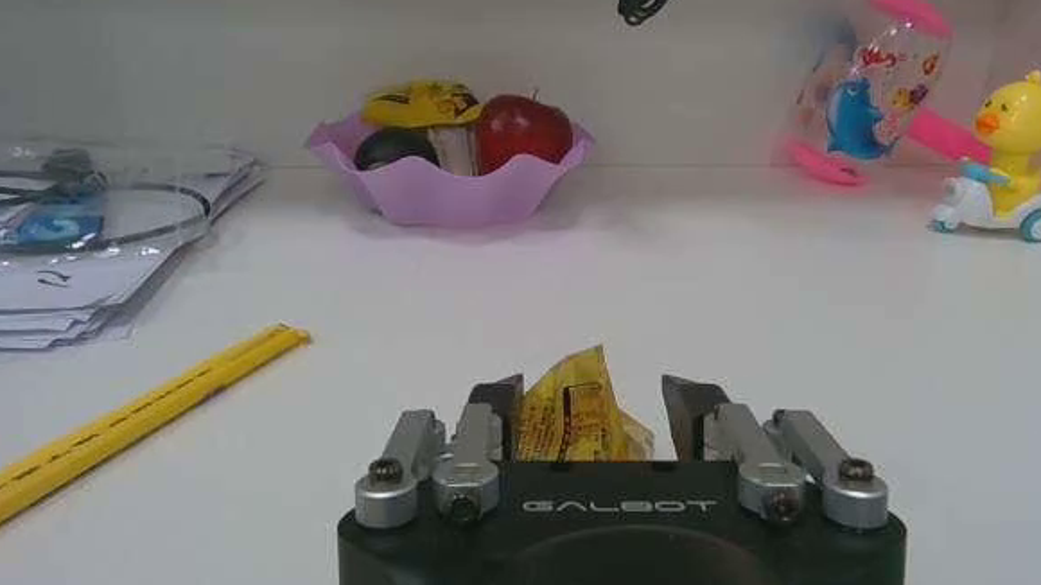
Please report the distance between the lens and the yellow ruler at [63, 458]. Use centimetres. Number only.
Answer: 24.9
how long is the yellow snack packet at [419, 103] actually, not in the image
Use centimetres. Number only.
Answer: 8.8
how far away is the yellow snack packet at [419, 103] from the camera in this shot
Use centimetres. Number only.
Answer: 54.5
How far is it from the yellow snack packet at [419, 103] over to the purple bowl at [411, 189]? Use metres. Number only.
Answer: 0.108
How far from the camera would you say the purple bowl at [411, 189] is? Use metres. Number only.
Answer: 0.465
